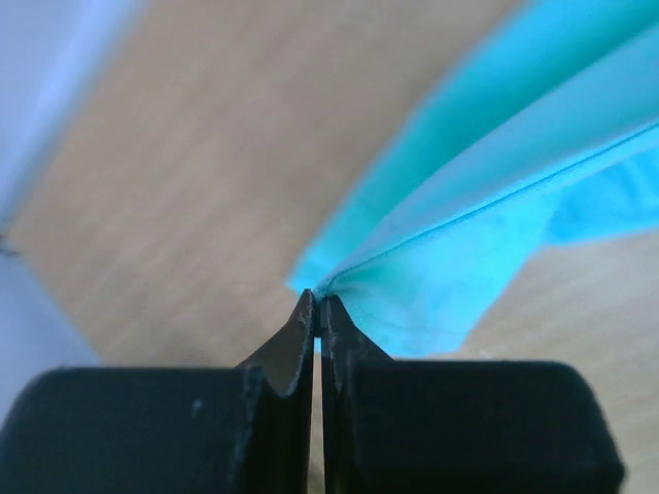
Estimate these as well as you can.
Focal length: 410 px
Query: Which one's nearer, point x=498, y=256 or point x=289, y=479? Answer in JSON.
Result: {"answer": "point x=289, y=479"}
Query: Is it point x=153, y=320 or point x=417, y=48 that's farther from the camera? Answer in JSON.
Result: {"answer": "point x=153, y=320"}
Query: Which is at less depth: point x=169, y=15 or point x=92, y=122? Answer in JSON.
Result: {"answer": "point x=169, y=15"}
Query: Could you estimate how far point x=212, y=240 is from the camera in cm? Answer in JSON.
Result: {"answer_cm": 40.9}
